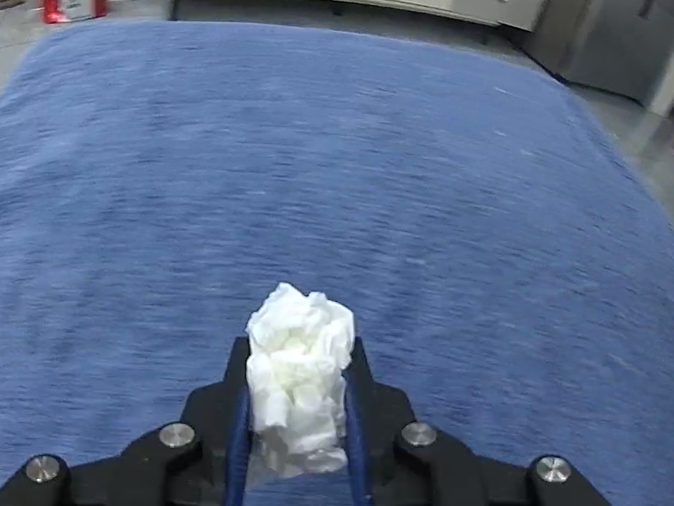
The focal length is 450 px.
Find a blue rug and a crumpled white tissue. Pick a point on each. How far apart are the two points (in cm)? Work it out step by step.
Blue rug: at (275, 179), depth ~ 26.3 cm
Crumpled white tissue: at (300, 384), depth ~ 9.9 cm
Offset in the image plane ~ 6.8 cm
Depth offset = 26.3 - 9.9 = 16.4 cm
Straight-line distance = sqrt(offset in the image plane**2 + depth offset**2) = sqrt(6.8**2 + 16.4**2) = 17.8 cm
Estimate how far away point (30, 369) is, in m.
0.16
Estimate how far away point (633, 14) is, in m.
1.60
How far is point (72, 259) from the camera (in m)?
0.20
